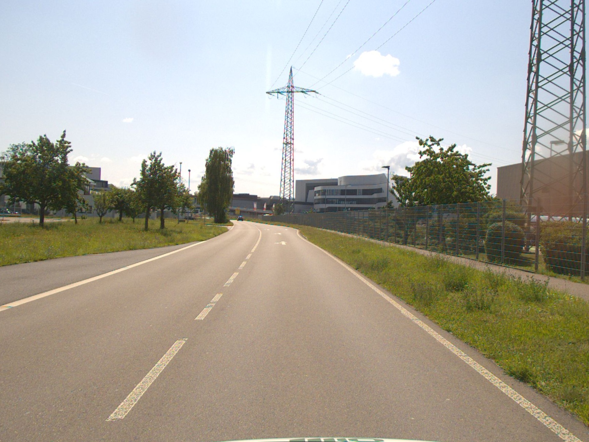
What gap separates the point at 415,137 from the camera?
33161 millimetres

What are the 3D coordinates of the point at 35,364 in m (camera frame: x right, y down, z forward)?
(-2.66, 1.40, 6.15)

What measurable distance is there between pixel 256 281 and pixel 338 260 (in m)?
7.51

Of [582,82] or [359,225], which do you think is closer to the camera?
[582,82]

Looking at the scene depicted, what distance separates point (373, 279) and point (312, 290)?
299cm

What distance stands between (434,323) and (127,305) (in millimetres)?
5286

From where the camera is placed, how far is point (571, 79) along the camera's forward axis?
35.9 m

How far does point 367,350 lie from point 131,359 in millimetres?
2684

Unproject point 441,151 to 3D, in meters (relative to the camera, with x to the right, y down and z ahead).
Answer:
(9.27, -4.15, 37.36)

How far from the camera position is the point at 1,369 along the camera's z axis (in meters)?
6.02

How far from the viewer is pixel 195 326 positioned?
8.47 metres

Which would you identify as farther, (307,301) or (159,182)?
(159,182)

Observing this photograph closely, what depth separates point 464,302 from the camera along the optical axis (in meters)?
10.1

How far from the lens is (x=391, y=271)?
1609 centimetres

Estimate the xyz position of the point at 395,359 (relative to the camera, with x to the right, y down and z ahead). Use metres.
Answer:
(1.11, 1.44, 6.48)

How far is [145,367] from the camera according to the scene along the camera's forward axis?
20.7 feet

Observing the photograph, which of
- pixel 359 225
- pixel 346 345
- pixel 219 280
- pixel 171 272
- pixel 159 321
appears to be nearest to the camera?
pixel 346 345

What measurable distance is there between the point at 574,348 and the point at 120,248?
23.5m

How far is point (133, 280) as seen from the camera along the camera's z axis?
47.8 ft

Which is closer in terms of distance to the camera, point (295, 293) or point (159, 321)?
point (159, 321)

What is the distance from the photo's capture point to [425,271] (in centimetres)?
1577

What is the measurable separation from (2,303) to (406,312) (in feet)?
22.9

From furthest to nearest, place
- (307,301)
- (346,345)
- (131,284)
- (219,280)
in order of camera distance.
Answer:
(219,280), (131,284), (307,301), (346,345)
